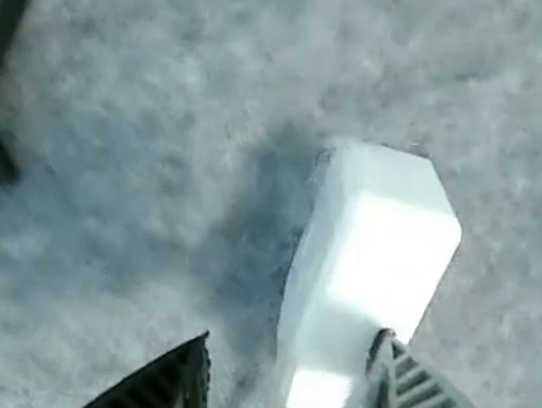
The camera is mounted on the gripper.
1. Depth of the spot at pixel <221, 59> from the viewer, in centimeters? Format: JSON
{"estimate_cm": 13.9}
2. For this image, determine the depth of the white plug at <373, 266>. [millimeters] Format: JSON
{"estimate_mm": 131}
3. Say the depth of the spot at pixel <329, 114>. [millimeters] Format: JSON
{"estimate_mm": 145}
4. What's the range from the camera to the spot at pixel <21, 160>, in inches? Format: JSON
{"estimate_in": 5.6}
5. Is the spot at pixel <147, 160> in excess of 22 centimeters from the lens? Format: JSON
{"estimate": false}
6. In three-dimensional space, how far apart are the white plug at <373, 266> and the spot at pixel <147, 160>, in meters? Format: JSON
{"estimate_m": 0.053}
